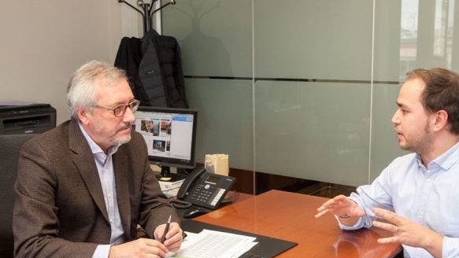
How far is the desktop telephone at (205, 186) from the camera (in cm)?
259.8
